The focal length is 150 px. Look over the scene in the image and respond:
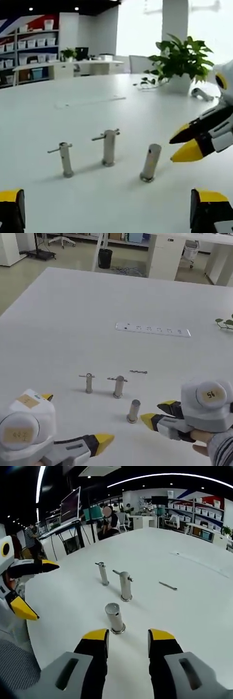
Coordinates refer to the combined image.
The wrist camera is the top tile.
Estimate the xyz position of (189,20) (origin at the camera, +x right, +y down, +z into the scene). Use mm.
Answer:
(1369, -1766, 2129)

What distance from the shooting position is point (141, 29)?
10.960ft

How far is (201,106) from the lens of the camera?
2.130ft

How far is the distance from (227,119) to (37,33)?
5.54 m

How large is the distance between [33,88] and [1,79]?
448.7 centimetres

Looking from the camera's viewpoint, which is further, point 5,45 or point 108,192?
point 5,45

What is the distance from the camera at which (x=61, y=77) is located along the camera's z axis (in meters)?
2.68

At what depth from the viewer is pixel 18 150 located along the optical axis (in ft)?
0.89

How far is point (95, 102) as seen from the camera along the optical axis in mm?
581

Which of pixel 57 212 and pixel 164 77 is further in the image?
pixel 164 77

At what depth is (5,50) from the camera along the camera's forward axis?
11.671 feet

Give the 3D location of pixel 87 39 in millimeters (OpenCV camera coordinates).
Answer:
(-1024, -2927, 5088)

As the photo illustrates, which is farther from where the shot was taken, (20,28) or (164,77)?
(20,28)

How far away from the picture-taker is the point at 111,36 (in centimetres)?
439.9

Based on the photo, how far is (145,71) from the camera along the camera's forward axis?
91.6cm

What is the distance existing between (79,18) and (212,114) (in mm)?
5965

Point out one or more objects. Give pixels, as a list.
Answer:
- window [215, 15]

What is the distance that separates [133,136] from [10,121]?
0.37 meters
